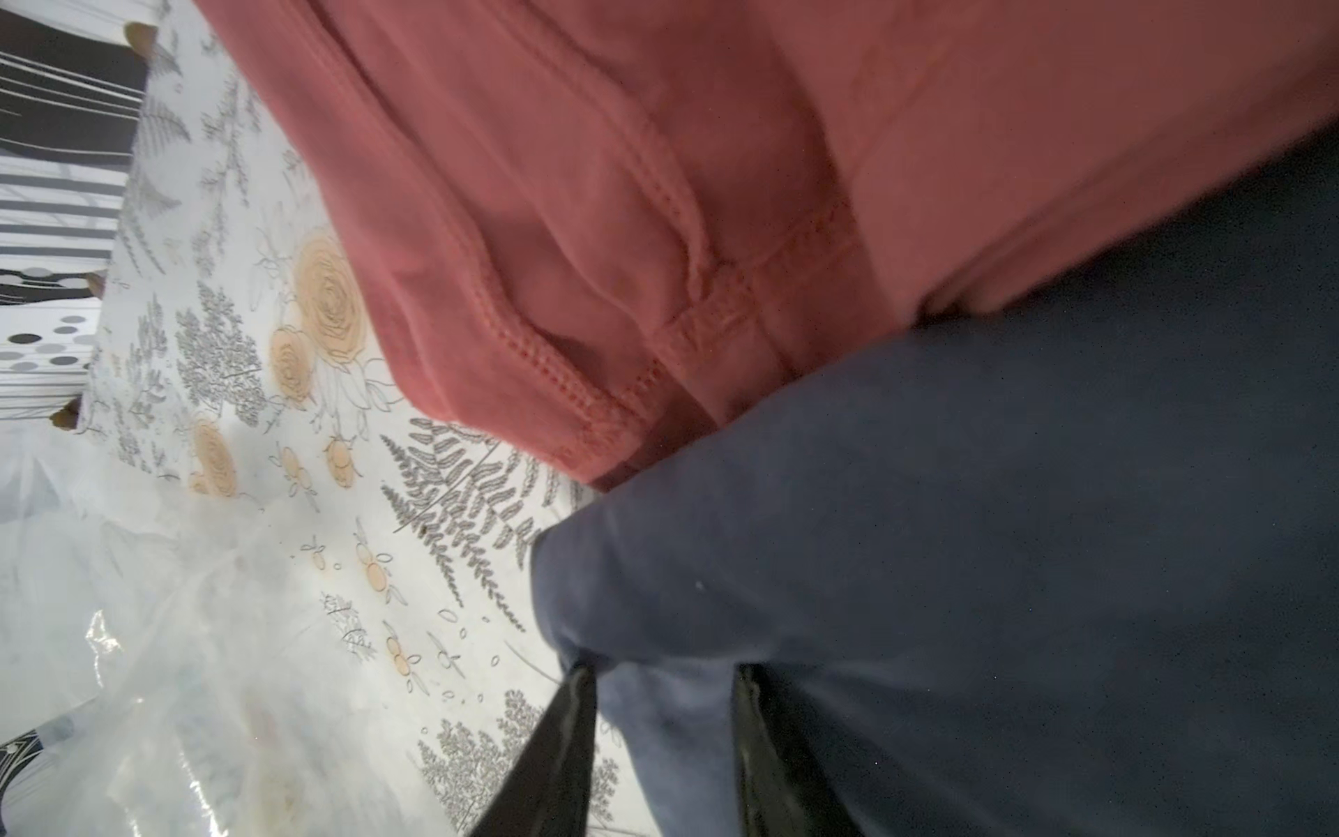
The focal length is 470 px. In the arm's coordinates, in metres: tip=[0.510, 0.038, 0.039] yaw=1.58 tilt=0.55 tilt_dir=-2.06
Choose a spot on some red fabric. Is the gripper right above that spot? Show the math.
Red fabric: pixel (648, 201)
Spot straight below the gripper: (709, 622)
Gap right in the image ≈ 0.002 m
Gap up in the image ≈ 0.085 m
Image right, in the arm's axes = (cos(yaw), sin(yaw)) = (cos(1.58), sin(1.58)) = (-0.009, 1.000)
Image up, in the arm's axes = (-sin(yaw), cos(yaw)) = (-1.000, -0.009)
Move = gap right × image right + gap up × image up = 0.002 × (-0.009, 1.000) + 0.085 × (-1.000, -0.009) = (-0.085, 0.001) m
New position = tip + move = (0.510, 0.038) + (-0.085, 0.001) = (0.425, 0.039) m
Distance to move = √((-0.085)² + 0.001²) = 0.085 m
Lined up (within 0.02 m)? 0.085 ≥ 0.02, so no
